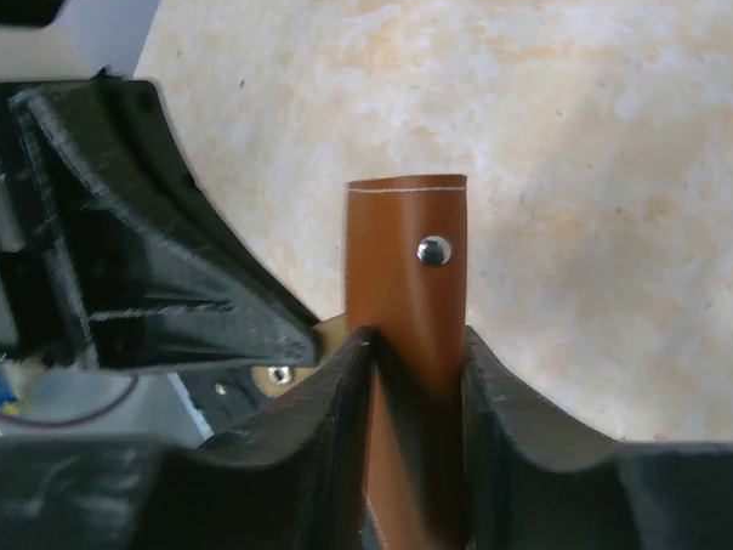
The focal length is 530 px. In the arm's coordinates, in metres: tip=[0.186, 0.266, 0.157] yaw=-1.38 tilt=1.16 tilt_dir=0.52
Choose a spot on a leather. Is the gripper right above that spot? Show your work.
Leather: pixel (402, 294)
Going straight down, the gripper lands at: (589, 345)
Gap right in the image ≈ 0.015 m (measured in the arm's xy plane; from this camera angle, the point appears left of the landing spot)
Gap up in the image ≈ 0.008 m
Image right, in the arm's axes = (cos(yaw), sin(yaw)) = (cos(-1.38), sin(-1.38)) = (0.190, -0.982)
Image up, in the arm's axes = (-sin(yaw), cos(yaw)) = (0.982, 0.190)
Move = gap right × image right + gap up × image up = 0.015 × (0.190, -0.982) + 0.008 × (0.982, 0.190) = (0.011, -0.013) m
Target = tip + move = (0.186, 0.266) + (0.011, -0.013) = (0.197, 0.253) m
Distance to move = √(0.011² + (-0.013)²) = 0.017 m
Lined up (within 0.02 m)? 0.017 < 0.02, so yes
